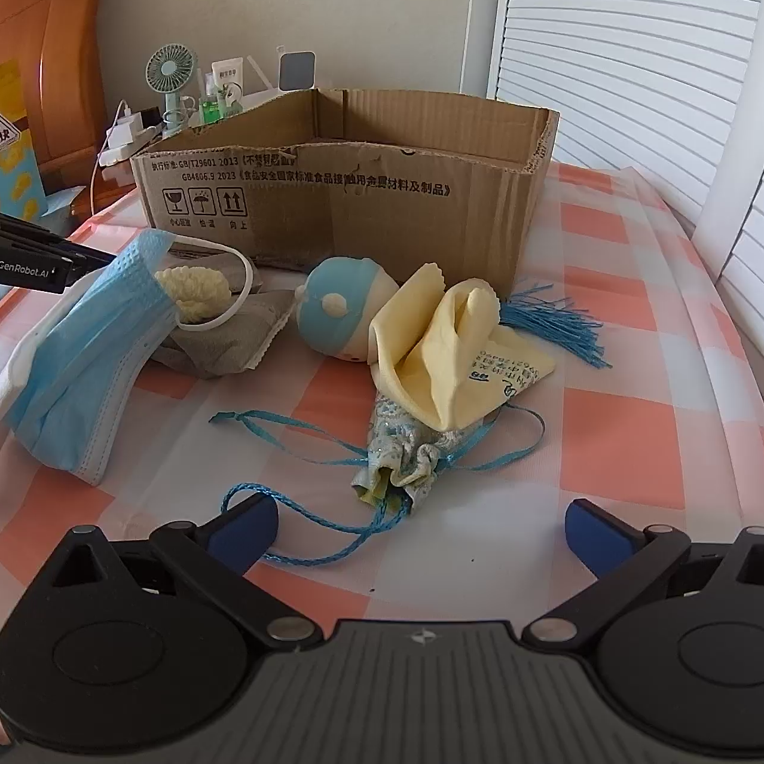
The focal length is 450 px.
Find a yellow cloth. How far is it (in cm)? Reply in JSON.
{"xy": [449, 363], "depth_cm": 15.0}
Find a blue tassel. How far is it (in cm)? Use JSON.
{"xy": [556, 322], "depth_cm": 22.5}
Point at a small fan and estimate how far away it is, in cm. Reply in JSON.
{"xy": [170, 69], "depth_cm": 55.5}
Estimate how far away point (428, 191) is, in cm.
19.5
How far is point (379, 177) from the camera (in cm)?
19.6
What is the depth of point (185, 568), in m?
0.068
